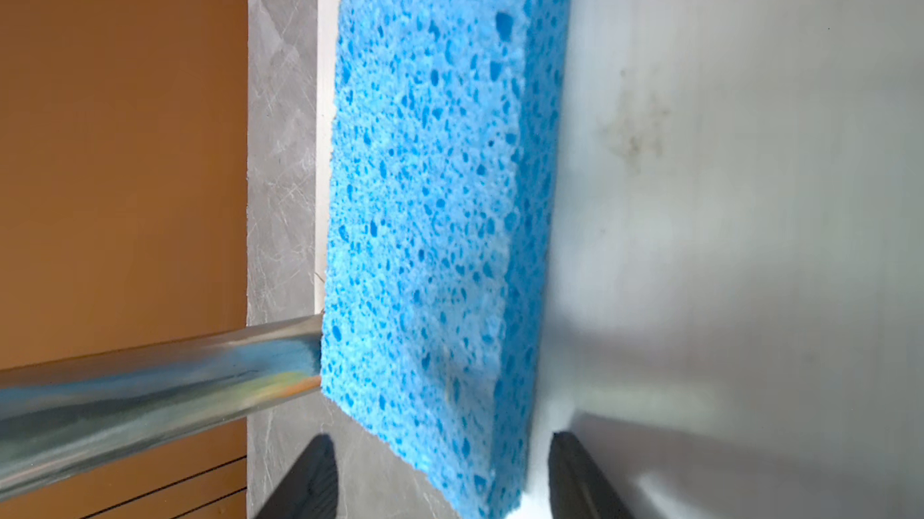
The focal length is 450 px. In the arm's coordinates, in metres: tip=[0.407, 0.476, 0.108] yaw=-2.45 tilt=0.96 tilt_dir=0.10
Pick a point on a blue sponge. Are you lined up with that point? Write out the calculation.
Blue sponge: pixel (450, 33)
Going straight down, the gripper lands at: (464, 443)
Offset right in the picture ≈ -0.002 m
Offset up in the picture ≈ 0.086 m
Picture right, in the arm's axes = (cos(yaw), sin(yaw)) = (cos(-2.45), sin(-2.45)) = (-0.770, -0.638)
Picture up, in the arm's axes = (-sin(yaw), cos(yaw)) = (0.638, -0.770)
Move = offset right × picture right + offset up × picture up = -0.002 × (-0.770, -0.638) + 0.086 × (0.638, -0.770) = (0.056, -0.065) m
New position = tip + move = (0.407, 0.476) + (0.056, -0.065) = (0.463, 0.411) m
Distance to move = √(0.056² + (-0.065)²) = 0.086 m
Lined up (within 0.02 m)? 0.086 ≥ 0.02, so no
